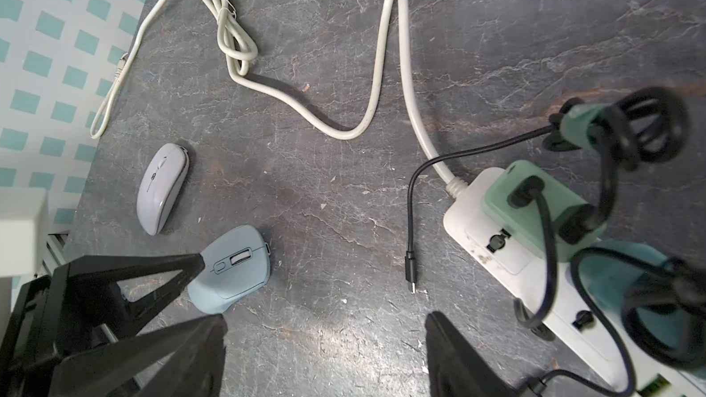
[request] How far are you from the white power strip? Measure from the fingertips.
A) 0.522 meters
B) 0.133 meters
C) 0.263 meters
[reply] B) 0.133 meters
